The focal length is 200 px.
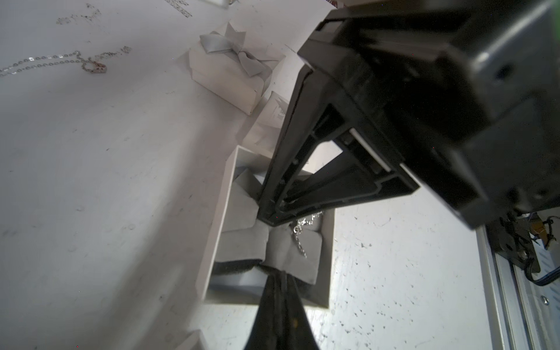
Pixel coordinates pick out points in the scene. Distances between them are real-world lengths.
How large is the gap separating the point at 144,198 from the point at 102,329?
75mm

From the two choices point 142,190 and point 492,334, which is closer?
point 142,190

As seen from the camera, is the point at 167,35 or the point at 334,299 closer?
the point at 334,299

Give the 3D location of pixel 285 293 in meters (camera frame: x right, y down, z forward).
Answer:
(0.003, 0.046, 0.079)

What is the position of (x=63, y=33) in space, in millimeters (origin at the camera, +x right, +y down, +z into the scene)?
(-201, -120, 183)

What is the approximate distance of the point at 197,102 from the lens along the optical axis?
0.660 ft

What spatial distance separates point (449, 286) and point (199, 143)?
292 millimetres

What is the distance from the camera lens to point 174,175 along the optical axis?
0.16 m

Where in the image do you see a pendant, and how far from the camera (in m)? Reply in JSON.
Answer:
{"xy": [91, 65], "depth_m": 0.179}

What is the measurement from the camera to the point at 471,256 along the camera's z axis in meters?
0.24

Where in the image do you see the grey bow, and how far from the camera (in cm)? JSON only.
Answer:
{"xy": [252, 64], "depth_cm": 19.0}

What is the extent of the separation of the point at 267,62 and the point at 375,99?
0.17 meters

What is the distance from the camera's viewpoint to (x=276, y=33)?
304mm

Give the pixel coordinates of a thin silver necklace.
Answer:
(300,236)

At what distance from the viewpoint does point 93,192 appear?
5.48 inches

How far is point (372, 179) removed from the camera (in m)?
0.09

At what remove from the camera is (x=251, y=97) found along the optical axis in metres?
0.20

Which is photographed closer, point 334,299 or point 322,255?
point 322,255

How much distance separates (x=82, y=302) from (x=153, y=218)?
0.179 ft

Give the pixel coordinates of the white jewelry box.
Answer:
(223, 193)

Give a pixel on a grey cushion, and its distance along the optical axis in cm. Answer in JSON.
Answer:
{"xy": [242, 242], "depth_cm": 10.1}

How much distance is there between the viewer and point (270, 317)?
0.07m
